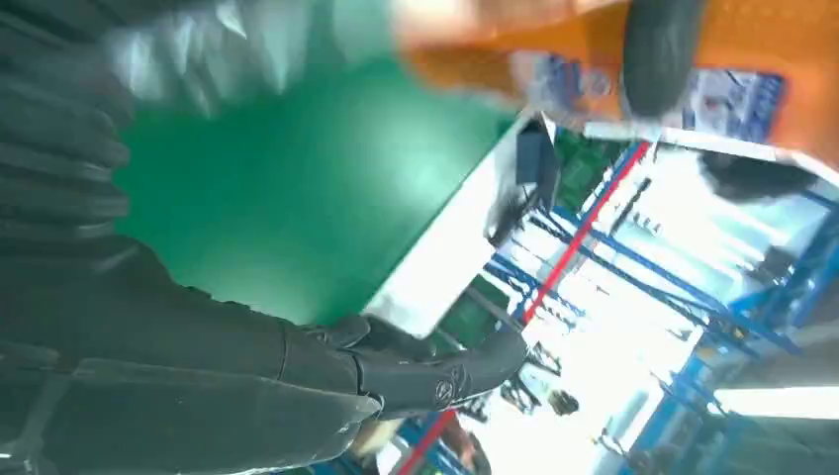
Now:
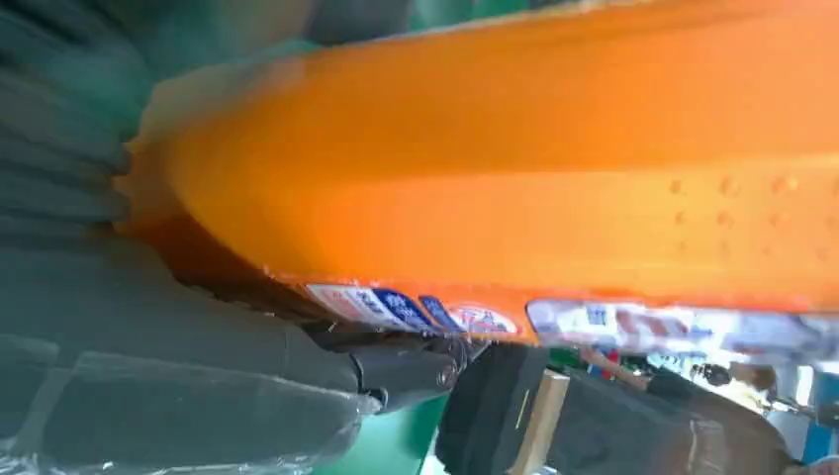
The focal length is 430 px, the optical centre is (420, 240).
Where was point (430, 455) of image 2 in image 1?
hidden
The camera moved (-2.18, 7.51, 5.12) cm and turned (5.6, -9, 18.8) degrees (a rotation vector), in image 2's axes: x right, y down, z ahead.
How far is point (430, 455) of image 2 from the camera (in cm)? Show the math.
Same point in image 1: hidden, so can't triangulate
Estimated depth ≈ 68.7 cm
